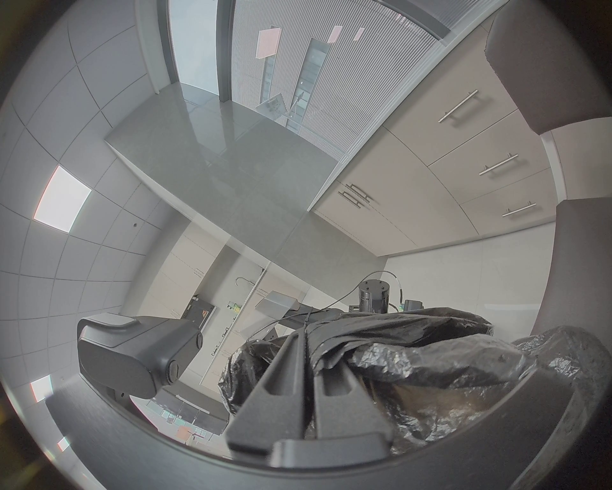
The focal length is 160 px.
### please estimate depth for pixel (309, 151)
1.274 meters

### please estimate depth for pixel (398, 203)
0.713 meters

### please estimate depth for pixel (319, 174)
1.260 meters

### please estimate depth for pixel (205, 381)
1.892 meters

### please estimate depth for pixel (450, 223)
0.611 meters

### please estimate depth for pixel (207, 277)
2.488 meters

